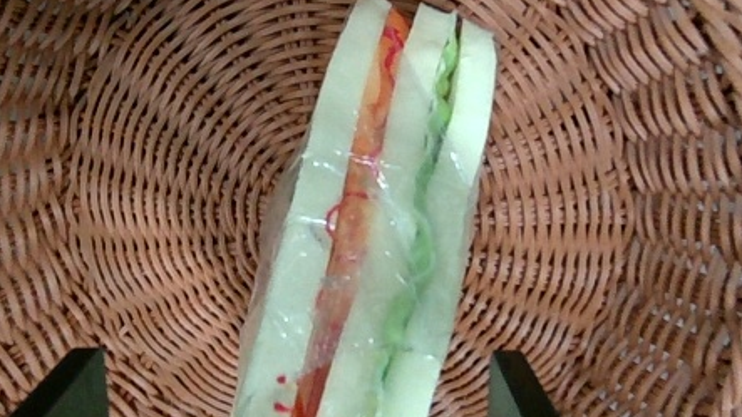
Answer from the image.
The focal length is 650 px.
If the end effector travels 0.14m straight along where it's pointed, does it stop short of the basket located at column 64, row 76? No.
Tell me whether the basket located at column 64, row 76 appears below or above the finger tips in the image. The basket located at column 64, row 76 appears above the finger tips in the image.
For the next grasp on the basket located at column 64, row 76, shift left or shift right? From what I can see, left.
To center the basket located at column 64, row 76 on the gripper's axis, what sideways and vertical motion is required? It's 0.095m to the left and 0.066m up in the gripper's frame.
